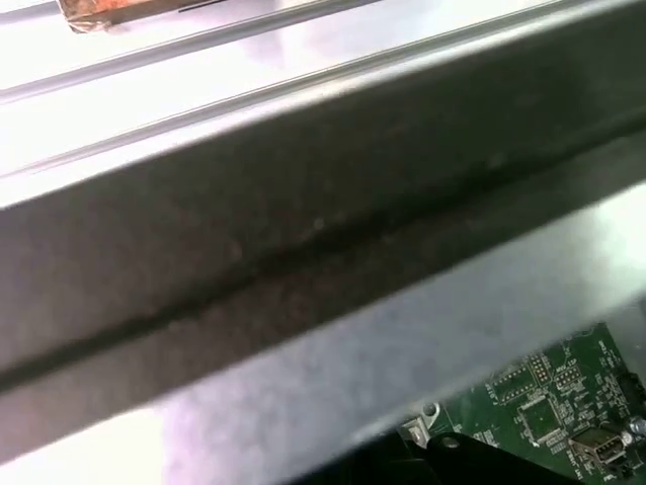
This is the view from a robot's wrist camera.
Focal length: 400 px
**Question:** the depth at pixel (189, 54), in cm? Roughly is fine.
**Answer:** 20 cm.

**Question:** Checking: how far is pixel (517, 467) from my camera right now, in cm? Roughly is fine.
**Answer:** 9 cm.

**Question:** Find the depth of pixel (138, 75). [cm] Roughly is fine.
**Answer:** 20 cm.

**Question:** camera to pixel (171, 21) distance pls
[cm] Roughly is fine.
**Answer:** 20 cm.

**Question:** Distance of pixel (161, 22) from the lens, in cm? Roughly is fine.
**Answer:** 20 cm.

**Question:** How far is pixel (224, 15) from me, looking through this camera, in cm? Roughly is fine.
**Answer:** 21 cm.

